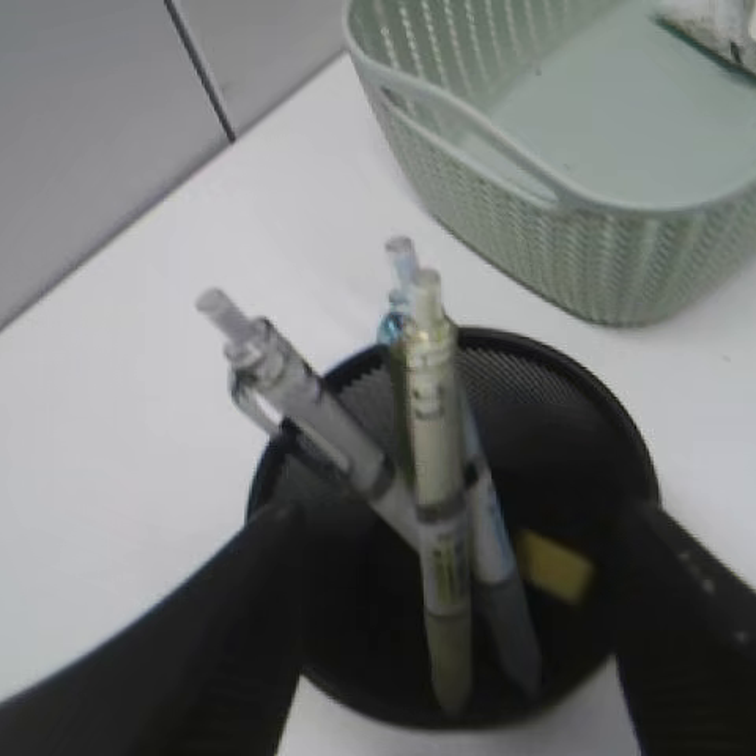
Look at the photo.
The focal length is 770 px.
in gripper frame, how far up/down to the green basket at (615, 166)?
up by 3.0cm
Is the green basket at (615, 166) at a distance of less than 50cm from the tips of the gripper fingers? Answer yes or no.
yes
